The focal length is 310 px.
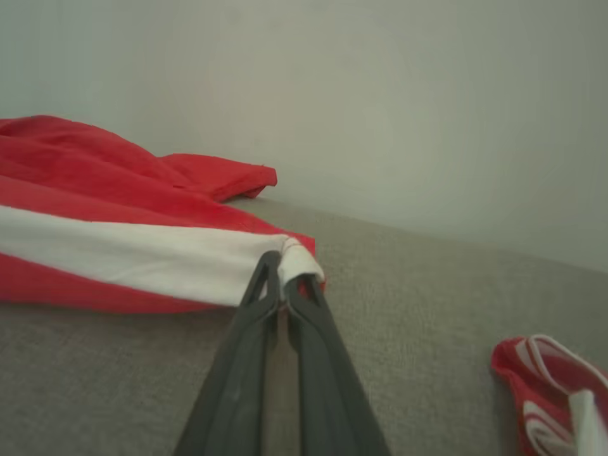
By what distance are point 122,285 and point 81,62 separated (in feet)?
1.361

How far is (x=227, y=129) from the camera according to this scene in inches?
15.84

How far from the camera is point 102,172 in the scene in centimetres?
16.7

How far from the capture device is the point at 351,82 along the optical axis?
0.342 m

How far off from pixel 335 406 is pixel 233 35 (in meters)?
0.382

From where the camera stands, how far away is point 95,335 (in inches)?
5.06

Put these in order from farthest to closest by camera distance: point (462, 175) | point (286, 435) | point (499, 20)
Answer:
point (462, 175)
point (499, 20)
point (286, 435)

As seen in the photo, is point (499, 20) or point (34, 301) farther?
point (499, 20)

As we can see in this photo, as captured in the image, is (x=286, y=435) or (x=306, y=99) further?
(x=306, y=99)

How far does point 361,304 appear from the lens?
172 millimetres

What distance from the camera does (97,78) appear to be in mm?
394

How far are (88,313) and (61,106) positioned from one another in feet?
1.459

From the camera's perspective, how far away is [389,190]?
1.339 ft

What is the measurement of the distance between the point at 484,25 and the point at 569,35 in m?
0.077

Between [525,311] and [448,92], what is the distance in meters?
0.237

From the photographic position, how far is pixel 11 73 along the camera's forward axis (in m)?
0.412

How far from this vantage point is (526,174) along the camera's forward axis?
36.1 centimetres

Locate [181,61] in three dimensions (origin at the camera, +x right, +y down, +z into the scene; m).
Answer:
(-0.147, -0.200, 0.362)

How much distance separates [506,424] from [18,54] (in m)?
0.635

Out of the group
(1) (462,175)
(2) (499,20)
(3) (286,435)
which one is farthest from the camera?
(1) (462,175)

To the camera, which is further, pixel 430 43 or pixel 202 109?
pixel 202 109

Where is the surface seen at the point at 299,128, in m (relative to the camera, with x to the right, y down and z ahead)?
(-0.007, -0.123, 0.384)

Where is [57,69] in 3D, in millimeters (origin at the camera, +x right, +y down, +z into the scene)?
(-335, -217, 397)
